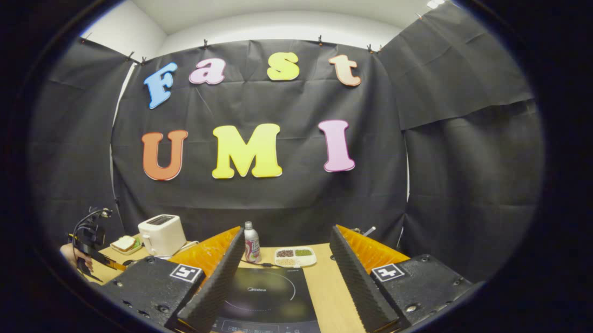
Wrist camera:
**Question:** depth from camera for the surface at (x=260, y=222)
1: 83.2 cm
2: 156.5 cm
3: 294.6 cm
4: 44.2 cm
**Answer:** 1

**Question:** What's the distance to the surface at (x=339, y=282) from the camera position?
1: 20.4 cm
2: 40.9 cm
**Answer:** 2

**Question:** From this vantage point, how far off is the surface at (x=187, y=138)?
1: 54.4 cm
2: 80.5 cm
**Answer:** 2

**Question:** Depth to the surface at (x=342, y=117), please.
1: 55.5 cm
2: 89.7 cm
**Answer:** 2

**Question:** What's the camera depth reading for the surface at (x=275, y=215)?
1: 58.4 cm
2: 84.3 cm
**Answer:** 2

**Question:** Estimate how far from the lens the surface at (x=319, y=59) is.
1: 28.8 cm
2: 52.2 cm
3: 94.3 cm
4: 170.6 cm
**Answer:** 3

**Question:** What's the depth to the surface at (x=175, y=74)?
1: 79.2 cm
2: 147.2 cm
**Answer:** 1

